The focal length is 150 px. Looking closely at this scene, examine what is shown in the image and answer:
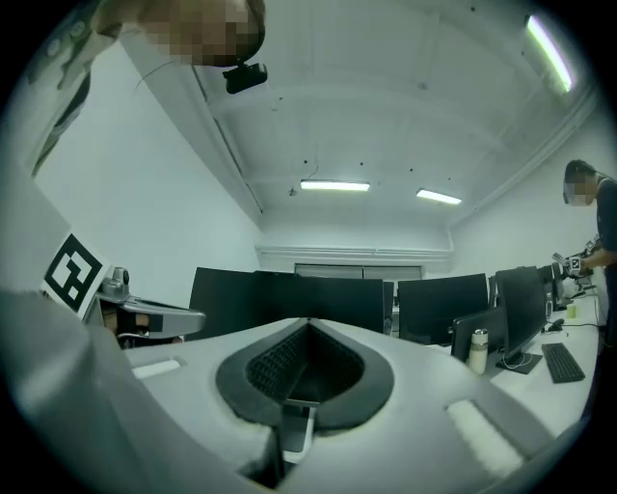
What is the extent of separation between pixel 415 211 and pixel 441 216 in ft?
3.098

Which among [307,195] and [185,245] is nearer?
[185,245]

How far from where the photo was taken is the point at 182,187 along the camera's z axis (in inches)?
46.68

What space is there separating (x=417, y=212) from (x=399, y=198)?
2.973ft

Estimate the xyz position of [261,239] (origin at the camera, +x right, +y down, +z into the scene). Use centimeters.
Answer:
(-117.0, -21.3, 359.7)

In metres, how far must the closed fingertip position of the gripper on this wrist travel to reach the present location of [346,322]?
0.249

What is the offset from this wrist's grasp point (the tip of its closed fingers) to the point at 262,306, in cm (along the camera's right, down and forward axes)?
(-10.4, 8.9, 22.8)

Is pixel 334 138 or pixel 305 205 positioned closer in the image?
pixel 334 138

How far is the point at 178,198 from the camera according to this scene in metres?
1.154

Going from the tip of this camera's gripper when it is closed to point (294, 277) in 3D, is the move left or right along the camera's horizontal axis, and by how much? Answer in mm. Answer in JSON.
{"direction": "left", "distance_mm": 26}

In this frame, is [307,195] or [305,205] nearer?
[307,195]

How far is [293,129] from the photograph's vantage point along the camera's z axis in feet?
6.471

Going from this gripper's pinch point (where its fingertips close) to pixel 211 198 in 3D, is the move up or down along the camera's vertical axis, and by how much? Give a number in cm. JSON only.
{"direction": "up", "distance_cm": 72.1}

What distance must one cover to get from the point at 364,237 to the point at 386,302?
2783 mm

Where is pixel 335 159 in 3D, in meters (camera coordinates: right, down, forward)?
(0.504, -1.650, 2.457)

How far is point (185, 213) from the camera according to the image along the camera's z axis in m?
1.267

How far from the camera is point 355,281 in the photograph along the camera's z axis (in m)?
0.337

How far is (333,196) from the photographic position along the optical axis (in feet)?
10.806

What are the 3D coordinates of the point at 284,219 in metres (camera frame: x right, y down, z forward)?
(-0.602, -0.748, 3.741)

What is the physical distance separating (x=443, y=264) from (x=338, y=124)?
14.570ft

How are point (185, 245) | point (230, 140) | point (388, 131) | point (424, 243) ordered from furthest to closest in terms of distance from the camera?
point (424, 243), point (230, 140), point (388, 131), point (185, 245)

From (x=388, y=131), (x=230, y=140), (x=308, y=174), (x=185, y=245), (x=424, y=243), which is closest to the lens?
(x=185, y=245)

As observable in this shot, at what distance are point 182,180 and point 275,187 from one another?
7.154ft

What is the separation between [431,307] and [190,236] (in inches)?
84.76

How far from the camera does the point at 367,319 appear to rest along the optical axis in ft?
0.994

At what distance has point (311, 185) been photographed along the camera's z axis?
2355 millimetres

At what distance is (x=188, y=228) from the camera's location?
52.12 inches
